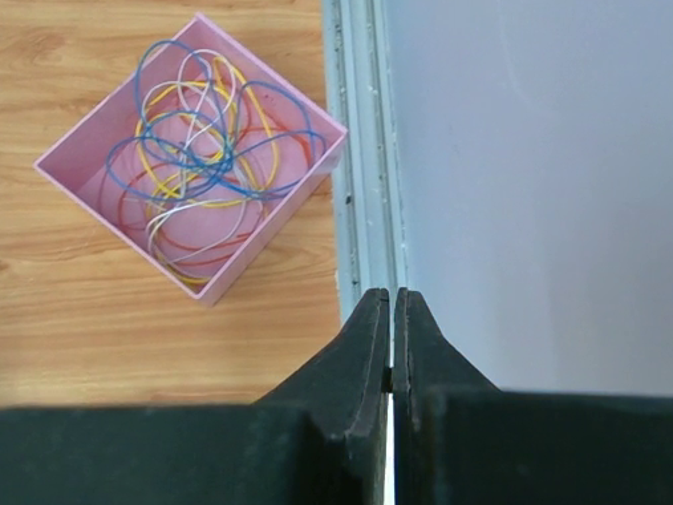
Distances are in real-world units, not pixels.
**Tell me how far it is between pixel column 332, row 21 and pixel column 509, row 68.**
~0.317m

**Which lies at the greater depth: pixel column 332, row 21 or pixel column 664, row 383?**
Pixel column 332, row 21

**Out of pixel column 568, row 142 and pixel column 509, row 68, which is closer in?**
Pixel column 568, row 142

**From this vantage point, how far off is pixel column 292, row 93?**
~0.437m

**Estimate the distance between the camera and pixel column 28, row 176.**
~0.484m

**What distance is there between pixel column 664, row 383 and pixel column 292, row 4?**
~0.478m

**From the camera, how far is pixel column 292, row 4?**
~0.541m

